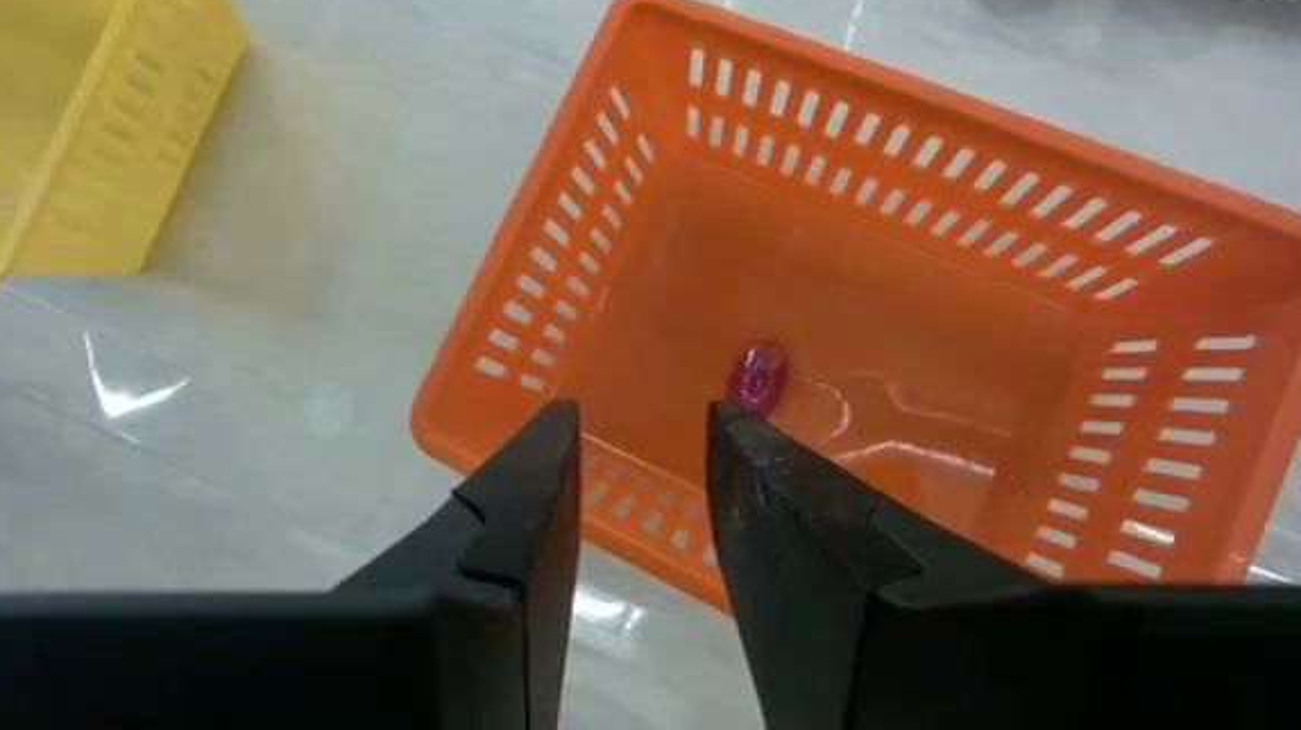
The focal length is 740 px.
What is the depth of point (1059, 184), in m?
0.154
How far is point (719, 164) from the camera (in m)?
0.209
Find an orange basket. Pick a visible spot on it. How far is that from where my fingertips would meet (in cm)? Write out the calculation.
Where the fingertips would meet: pixel (658, 446), depth: about 10.9 cm
Orange basket: pixel (1138, 255), depth: about 16.1 cm
Ahead = object depth - fingertip depth = 16.1 - 10.9 = 5.2 cm
Right of the fingertips: about 11.2 cm
Down from the fingertips: about -3.3 cm
Straight-line distance = sqrt(ahead^2 + right^2 + down^2) = sqrt(5.2^2 + 11.2^2 + (-3.3)^2) = 12.8 cm
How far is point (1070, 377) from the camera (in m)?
0.187
